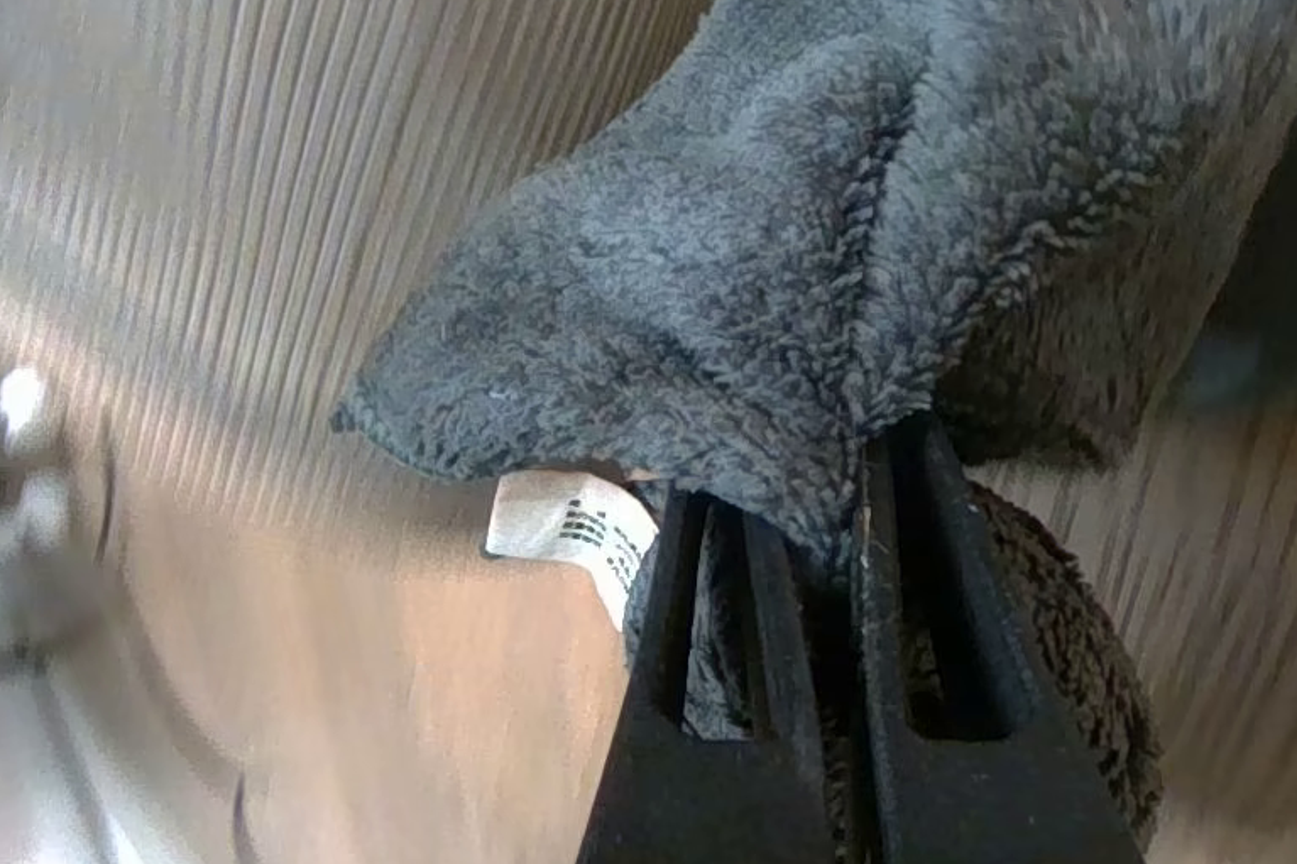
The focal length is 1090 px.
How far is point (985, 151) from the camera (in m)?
0.111
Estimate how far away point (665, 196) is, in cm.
11.5
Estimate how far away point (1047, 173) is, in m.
0.112
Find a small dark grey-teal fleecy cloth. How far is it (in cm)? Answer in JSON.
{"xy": [883, 183], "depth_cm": 11.2}
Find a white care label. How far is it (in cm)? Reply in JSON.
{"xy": [562, 528], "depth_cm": 13.3}
